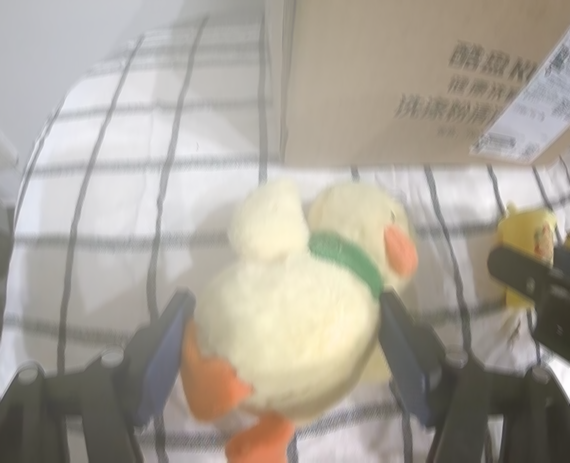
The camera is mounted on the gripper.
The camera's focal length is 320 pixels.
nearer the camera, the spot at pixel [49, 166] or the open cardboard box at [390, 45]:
The open cardboard box at [390, 45].
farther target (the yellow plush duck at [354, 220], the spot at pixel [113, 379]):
The yellow plush duck at [354, 220].
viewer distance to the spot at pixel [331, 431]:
0.121 m.
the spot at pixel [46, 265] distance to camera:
0.137 m.
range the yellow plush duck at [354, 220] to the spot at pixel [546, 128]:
0.151 m.
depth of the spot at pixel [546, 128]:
0.140 m.
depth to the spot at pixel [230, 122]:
0.187 m.
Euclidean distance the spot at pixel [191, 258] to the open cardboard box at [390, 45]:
0.128 m.
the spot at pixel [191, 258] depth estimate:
0.149 m.
